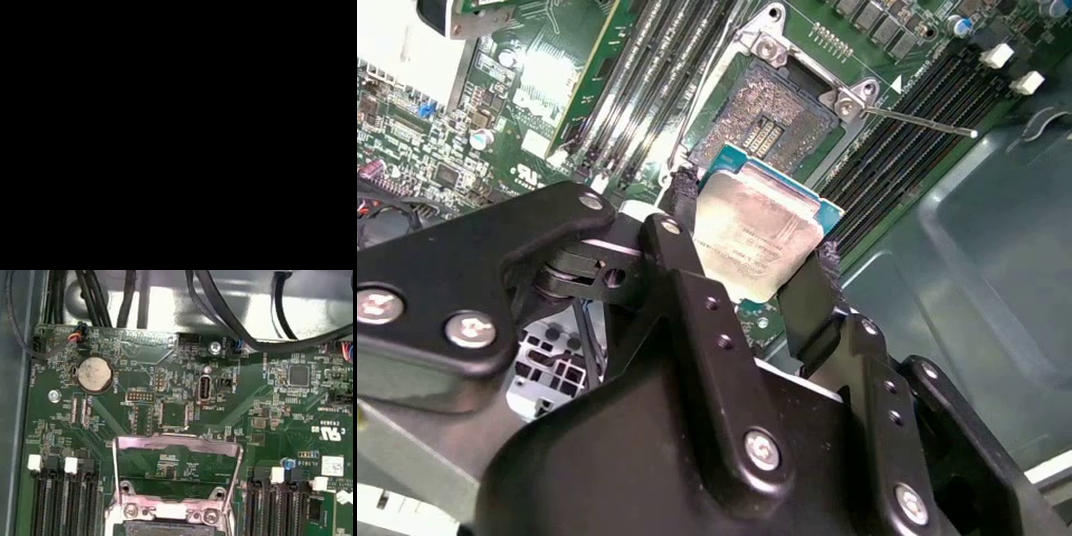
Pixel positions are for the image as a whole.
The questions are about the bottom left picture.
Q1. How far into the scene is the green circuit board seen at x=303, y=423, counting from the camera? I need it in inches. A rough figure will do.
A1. 10

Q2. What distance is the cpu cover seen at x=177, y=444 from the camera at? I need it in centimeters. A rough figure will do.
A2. 25

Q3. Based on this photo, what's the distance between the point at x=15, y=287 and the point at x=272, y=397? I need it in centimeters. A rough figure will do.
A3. 16

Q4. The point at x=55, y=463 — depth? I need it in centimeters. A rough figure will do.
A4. 23

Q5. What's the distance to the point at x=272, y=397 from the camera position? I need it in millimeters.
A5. 254

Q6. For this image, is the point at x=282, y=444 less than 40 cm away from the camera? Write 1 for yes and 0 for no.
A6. 1

